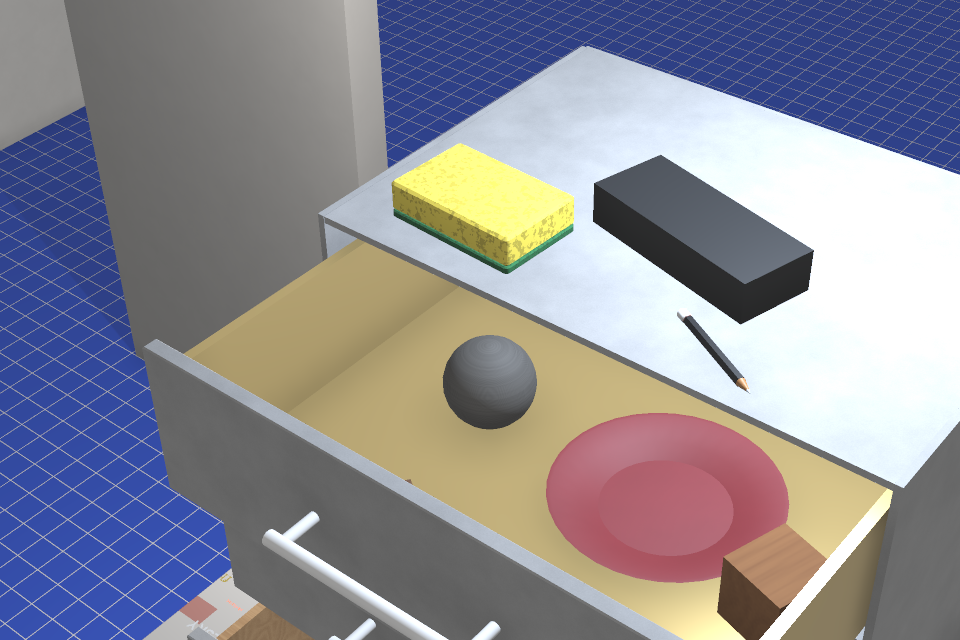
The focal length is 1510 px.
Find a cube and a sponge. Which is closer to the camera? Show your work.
Cube: at (765, 579), depth ≈ 89.5 cm
Sponge: at (483, 207), depth ≈ 101.7 cm
Compare the depths: 89.5 < 101.7
Closer to the camera: cube
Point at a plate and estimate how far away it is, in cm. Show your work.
Pixel: (664, 495)
Edge pixels: (546, 498), (788, 498)
Apparent size = 788 - 546 = 242 px
Physical size ≈ 15.9 cm
Distance = focal length * physical size / apparent size = 1510 * 15.9 / 242 = 99.2 cm
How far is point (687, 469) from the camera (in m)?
1.037
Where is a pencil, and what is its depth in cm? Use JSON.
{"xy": [712, 349], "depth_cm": 92.9}
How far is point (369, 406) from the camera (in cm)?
110.2
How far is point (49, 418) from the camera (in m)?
2.977
